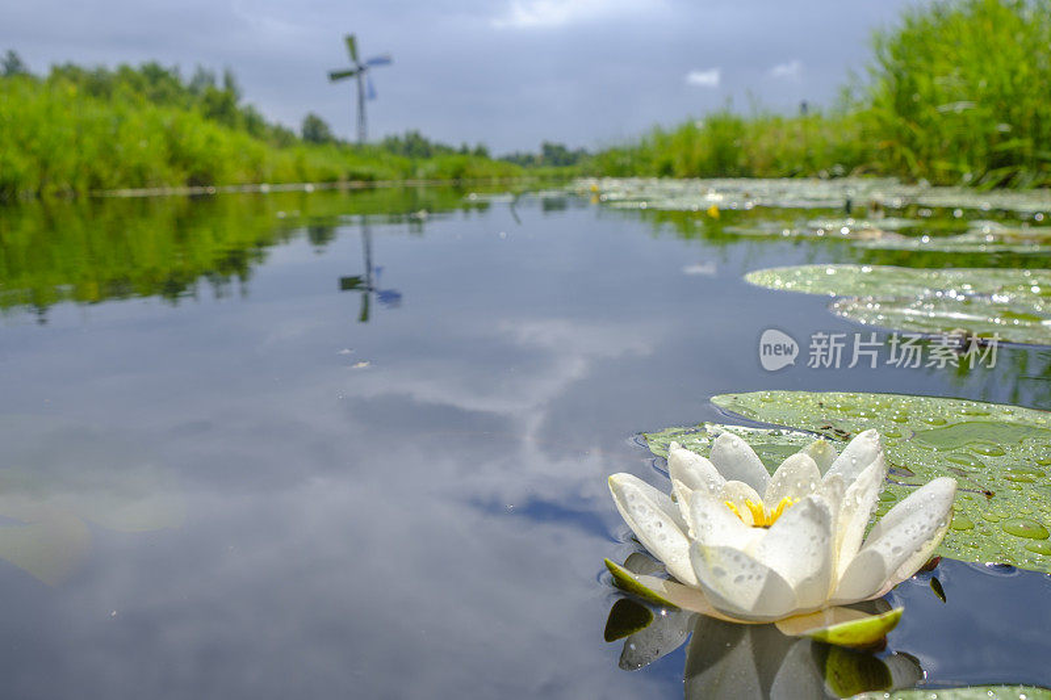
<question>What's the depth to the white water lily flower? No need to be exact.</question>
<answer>309 millimeters</answer>
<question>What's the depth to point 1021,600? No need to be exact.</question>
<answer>344 millimeters</answer>
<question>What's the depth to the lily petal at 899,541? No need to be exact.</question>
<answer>331 millimeters</answer>
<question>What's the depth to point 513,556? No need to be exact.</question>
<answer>384 millimeters</answer>
